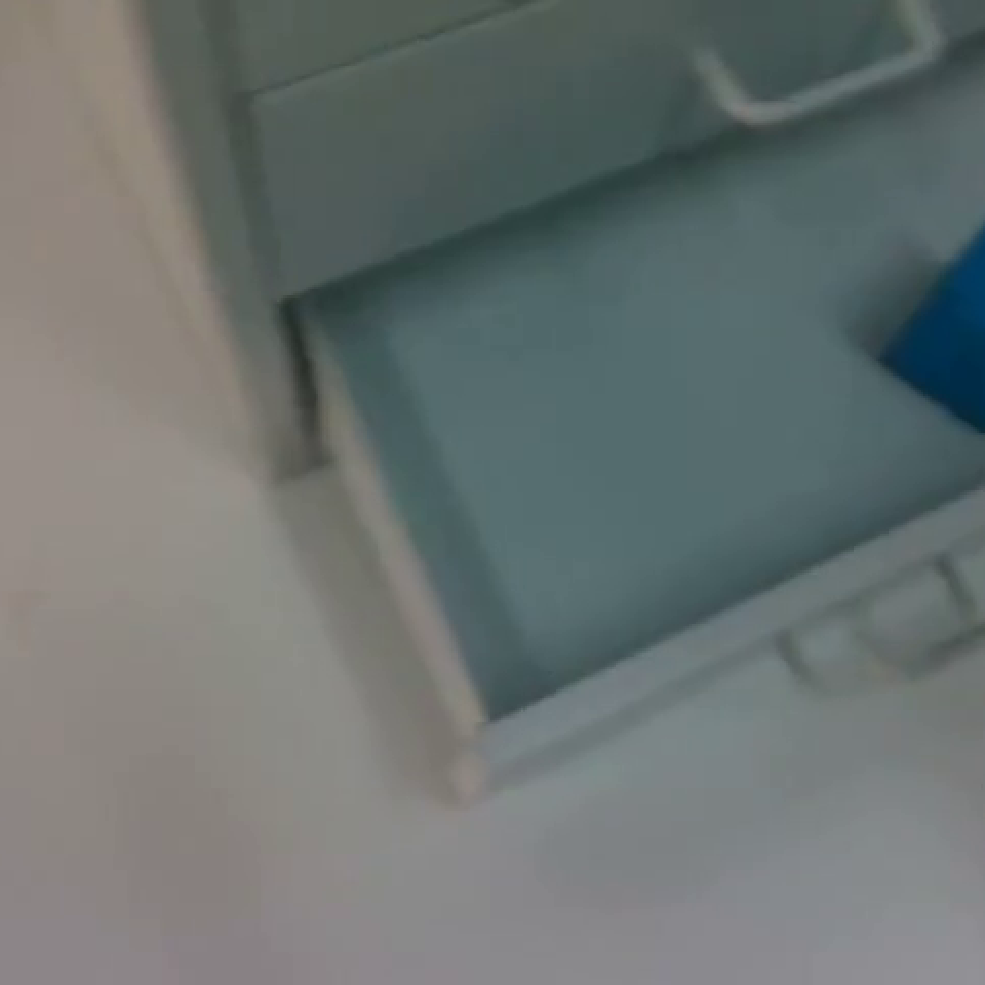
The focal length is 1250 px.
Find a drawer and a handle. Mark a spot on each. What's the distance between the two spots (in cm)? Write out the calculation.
Drawer: pixel (395, 152), depth ≈ 31.4 cm
Handle: pixel (760, 113), depth ≈ 34.4 cm
Offset across the image ≈ 9.6 cm
Depth offset = 34.4 - 31.4 = 3.0 cm
Straight-line distance = √(offset across the image² + depth offset²) = √(9.6² + 3.0²) = 10.1 cm
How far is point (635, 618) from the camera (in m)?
0.414
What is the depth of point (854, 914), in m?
0.380
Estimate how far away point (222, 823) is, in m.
0.378
